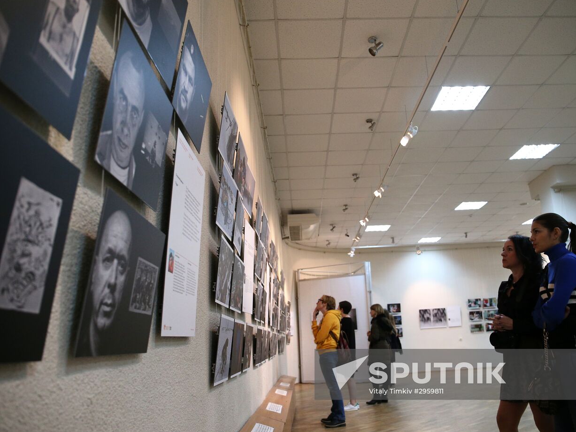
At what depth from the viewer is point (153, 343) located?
1.28m

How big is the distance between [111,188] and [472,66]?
498 centimetres

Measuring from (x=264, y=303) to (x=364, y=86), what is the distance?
9.41 ft

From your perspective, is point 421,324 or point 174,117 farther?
point 421,324

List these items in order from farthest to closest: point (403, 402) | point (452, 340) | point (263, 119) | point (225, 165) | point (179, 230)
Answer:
point (452, 340)
point (403, 402)
point (263, 119)
point (225, 165)
point (179, 230)

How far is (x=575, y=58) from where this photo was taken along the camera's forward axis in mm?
4868

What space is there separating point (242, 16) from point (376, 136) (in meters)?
3.29

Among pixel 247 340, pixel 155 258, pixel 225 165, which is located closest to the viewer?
pixel 155 258

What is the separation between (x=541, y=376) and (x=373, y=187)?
6.76m

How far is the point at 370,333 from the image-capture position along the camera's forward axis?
25.8 ft

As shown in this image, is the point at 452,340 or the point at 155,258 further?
the point at 452,340

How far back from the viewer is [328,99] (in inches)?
215

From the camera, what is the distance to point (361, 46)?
176 inches

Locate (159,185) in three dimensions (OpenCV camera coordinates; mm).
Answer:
(-383, -90, 1263)

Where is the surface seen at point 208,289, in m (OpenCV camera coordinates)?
(-0.39, 0.36, 2.07)

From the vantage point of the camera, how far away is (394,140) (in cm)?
667

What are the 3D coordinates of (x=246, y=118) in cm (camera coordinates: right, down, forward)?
(-38, -91, 392)

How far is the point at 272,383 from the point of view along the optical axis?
5.68 meters

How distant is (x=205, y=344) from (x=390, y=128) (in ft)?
16.7

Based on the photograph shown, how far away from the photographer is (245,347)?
2976mm

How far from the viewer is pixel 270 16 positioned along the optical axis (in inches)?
159

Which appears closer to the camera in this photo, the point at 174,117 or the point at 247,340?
the point at 174,117

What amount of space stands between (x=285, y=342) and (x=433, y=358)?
305 inches
